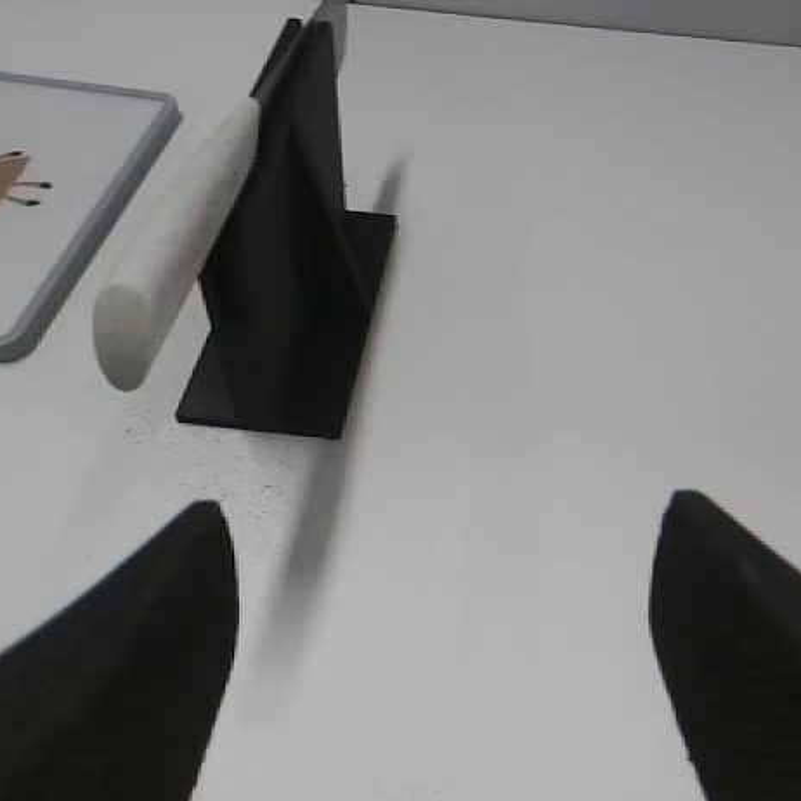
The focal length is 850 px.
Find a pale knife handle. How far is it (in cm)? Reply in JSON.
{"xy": [141, 299], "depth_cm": 24.6}
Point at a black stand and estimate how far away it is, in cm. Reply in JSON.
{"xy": [292, 276], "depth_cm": 38.1}
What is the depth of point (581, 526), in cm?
37.4
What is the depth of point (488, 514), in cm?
37.6
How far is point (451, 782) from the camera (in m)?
0.31
